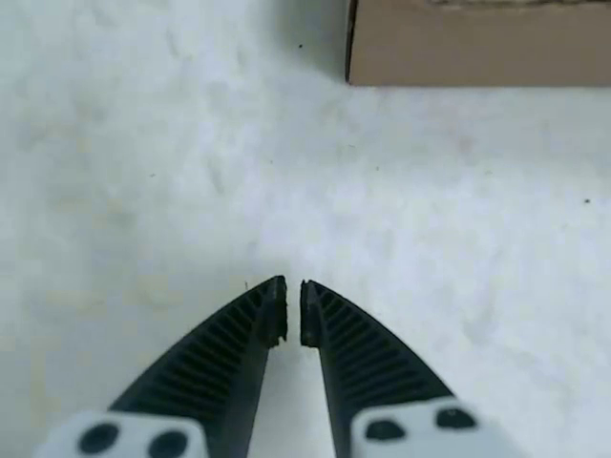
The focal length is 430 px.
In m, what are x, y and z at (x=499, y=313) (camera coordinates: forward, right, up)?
(0.132, 0.057, -0.026)

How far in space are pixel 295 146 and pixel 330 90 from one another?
22mm

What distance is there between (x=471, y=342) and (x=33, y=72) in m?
0.169

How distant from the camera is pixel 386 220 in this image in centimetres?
13.7

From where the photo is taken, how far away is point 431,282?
0.440 ft

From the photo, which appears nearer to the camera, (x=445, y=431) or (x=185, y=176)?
(x=445, y=431)

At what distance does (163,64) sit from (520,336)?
0.145 m

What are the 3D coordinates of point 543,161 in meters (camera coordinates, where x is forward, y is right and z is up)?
(0.137, 0.073, 0.021)

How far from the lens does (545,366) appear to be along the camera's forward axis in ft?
0.425

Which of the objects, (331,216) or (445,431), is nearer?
(445,431)

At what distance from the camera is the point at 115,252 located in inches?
5.50

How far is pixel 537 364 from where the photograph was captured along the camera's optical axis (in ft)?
0.426

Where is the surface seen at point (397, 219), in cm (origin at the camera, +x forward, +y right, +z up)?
(13.7, 2.6, 0.3)

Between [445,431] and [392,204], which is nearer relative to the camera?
[445,431]

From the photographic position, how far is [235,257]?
0.138 metres

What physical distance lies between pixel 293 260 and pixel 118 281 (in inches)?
2.22

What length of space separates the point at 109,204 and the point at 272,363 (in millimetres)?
74

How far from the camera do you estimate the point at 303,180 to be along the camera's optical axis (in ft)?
0.460

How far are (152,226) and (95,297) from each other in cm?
2.8

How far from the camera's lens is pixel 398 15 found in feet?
0.333

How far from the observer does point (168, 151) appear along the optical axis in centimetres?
14.3
